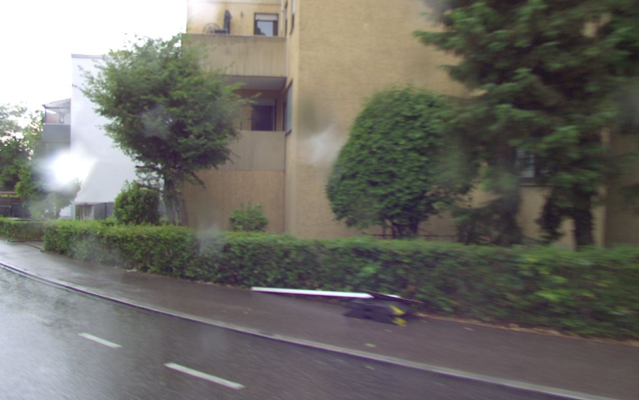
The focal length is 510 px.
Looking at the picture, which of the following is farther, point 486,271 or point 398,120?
point 398,120

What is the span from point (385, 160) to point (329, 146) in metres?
3.48

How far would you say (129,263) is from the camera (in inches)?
464

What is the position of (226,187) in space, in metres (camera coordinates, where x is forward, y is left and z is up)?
(15.21, 2.81, 0.37)

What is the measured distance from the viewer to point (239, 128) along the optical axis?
11.9 m

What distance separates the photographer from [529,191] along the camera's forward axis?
1113 centimetres

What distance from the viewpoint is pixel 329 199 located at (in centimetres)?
1088

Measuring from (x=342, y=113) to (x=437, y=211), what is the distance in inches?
174

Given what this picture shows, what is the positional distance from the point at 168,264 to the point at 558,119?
773 cm

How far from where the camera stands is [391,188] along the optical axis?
9.76 metres

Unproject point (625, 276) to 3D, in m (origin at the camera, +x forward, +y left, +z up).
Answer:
(6.00, -3.29, -0.81)

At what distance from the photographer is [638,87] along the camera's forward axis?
6498 millimetres

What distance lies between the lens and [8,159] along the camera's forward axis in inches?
2571

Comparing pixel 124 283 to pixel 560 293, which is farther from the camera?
pixel 124 283

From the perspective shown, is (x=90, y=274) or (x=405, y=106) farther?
(x=90, y=274)

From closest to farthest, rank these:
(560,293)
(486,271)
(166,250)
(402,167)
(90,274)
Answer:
1. (560,293)
2. (486,271)
3. (402,167)
4. (166,250)
5. (90,274)

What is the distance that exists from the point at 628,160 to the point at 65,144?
34800 millimetres

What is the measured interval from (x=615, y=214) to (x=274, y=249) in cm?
558

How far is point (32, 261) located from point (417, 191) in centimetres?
1143

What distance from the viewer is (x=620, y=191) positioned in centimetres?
735

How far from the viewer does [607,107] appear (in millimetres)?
6637

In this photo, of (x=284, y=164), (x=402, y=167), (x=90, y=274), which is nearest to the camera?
(x=402, y=167)

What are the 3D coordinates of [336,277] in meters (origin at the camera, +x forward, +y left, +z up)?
(7.95, -0.25, -1.16)
